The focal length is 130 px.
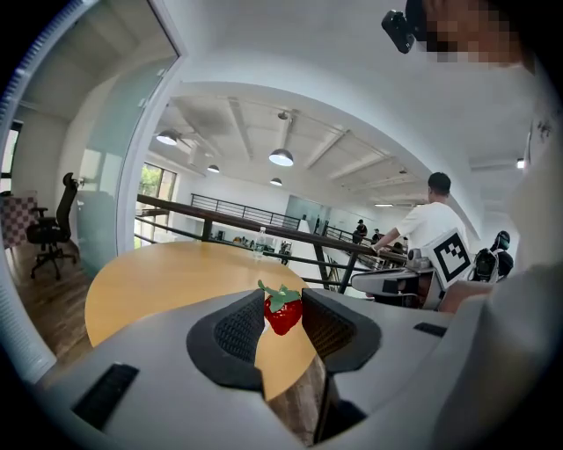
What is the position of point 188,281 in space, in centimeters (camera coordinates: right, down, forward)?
(-35.3, 22.4, 42.6)

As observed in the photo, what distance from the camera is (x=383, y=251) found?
1.096 meters

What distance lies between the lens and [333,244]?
40.79 inches

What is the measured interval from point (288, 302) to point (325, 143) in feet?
13.879

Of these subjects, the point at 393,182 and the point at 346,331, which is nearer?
the point at 346,331

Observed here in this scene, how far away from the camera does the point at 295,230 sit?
100.7 centimetres

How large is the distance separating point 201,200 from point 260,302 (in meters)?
6.161

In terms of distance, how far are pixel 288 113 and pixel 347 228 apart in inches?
215.89

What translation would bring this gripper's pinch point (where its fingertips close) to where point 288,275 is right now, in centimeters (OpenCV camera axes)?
(3.6, 24.4, 61.7)

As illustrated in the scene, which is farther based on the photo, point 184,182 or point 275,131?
point 184,182

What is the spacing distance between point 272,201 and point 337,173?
116.45 inches

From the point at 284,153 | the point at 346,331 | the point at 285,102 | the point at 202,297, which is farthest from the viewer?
the point at 284,153

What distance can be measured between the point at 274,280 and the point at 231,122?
4074 mm

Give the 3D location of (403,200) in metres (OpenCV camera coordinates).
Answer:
(4.856, -0.907, 4.086)

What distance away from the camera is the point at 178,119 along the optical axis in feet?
8.171

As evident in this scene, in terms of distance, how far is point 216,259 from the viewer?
0.681 metres

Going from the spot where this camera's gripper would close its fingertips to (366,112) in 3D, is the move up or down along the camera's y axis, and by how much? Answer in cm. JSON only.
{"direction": "up", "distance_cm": 100.9}

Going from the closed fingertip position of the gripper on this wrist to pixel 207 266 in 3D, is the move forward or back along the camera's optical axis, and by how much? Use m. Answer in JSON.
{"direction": "forward", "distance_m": 0.467}

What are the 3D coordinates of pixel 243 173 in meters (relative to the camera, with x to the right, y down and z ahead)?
(-1.591, -2.151, 5.351)

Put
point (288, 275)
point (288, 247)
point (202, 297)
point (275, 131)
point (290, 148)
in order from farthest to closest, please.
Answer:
point (288, 247)
point (290, 148)
point (275, 131)
point (288, 275)
point (202, 297)

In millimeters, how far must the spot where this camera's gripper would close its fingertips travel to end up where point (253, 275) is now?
580

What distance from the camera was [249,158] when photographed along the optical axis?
502.6 centimetres

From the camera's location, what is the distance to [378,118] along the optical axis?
0.821m

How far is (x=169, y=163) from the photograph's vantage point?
10.713ft

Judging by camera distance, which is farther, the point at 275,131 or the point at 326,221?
the point at 326,221

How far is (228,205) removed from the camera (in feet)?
17.916

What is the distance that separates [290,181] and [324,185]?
5.025 feet
